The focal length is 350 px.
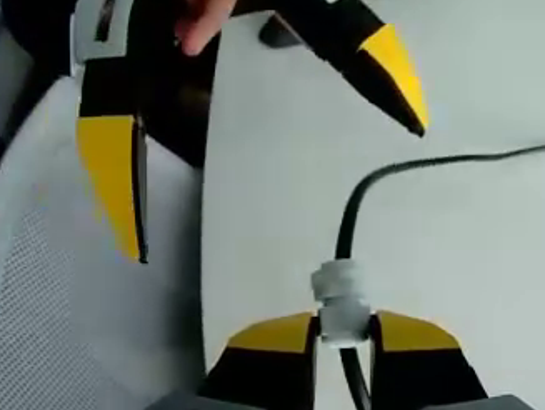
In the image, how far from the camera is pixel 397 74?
0.407ft

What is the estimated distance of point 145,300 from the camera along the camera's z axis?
0.304 meters

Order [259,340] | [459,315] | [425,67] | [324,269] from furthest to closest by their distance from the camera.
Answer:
[425,67], [459,315], [324,269], [259,340]

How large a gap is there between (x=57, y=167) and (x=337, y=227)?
25.0cm

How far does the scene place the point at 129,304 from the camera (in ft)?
0.958

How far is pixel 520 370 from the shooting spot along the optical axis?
20.8 cm

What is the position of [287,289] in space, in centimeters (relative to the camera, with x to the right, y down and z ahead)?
(1.1, 7.0, 28.9)

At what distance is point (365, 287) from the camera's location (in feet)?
0.390

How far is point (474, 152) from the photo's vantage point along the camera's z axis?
1.025 ft

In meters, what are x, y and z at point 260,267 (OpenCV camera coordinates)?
(-0.011, 0.054, 0.303)

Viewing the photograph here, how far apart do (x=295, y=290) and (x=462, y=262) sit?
14.2 cm

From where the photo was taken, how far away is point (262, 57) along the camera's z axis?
444mm

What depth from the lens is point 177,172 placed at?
374 millimetres

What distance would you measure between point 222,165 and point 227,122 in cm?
6.1

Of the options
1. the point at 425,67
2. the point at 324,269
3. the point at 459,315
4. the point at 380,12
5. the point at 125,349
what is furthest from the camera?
the point at 380,12

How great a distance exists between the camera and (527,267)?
24.7 cm

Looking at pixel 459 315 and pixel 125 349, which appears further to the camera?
pixel 125 349

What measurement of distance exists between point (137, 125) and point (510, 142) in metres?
0.357

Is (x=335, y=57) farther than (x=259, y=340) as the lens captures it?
Yes

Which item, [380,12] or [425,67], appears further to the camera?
[380,12]

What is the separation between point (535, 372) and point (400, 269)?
152 millimetres

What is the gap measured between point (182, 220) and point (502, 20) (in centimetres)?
54.0

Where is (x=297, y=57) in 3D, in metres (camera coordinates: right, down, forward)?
(0.029, -0.191, 0.431)
